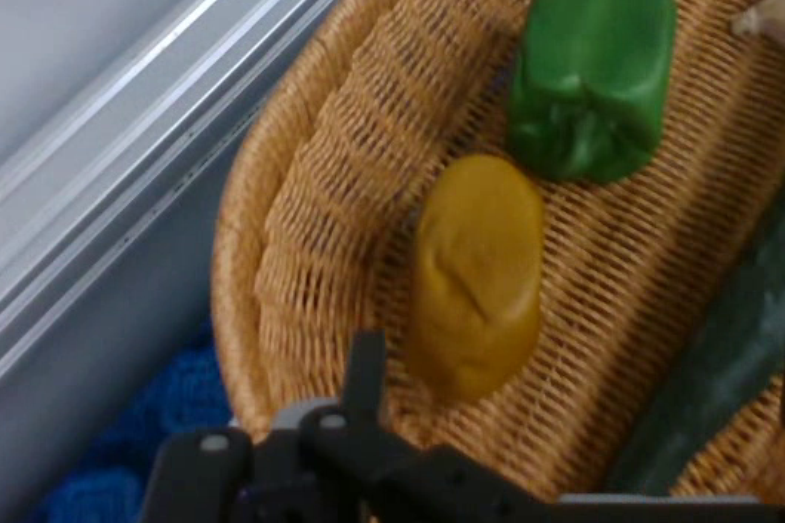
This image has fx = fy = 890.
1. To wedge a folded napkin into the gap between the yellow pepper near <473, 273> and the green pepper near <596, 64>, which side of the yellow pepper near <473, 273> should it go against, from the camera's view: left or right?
right
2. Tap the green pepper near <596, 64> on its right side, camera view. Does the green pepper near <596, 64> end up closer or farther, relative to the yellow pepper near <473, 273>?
closer
